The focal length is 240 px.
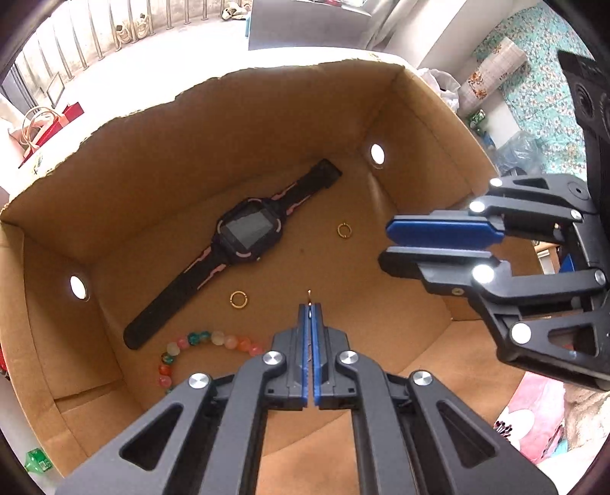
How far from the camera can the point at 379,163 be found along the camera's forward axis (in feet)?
0.649

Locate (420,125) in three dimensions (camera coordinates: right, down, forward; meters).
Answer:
(0.084, -0.095, 0.137)

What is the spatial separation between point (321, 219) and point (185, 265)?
0.113 m

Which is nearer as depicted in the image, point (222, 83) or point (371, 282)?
point (222, 83)

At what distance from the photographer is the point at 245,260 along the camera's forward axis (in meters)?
0.163

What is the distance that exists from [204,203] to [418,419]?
7.36 inches

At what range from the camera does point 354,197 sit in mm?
203

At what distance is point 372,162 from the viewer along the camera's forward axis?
8.11 inches

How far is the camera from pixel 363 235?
0.643 ft

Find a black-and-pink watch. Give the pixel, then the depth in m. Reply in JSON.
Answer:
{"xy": [244, 232], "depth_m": 0.164}

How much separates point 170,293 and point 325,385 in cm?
13.3

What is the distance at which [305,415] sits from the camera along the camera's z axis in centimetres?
16.5

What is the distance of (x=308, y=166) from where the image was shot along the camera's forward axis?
0.649 feet

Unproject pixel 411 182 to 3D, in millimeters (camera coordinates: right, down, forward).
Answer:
(89, -61, 176)

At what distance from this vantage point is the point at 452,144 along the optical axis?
0.123m

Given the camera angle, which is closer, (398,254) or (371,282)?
(398,254)

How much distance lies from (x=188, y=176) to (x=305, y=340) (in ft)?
0.404

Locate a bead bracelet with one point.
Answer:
(198, 340)

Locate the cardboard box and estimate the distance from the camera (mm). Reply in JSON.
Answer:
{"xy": [228, 126], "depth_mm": 115}

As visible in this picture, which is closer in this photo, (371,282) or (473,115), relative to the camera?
(371,282)
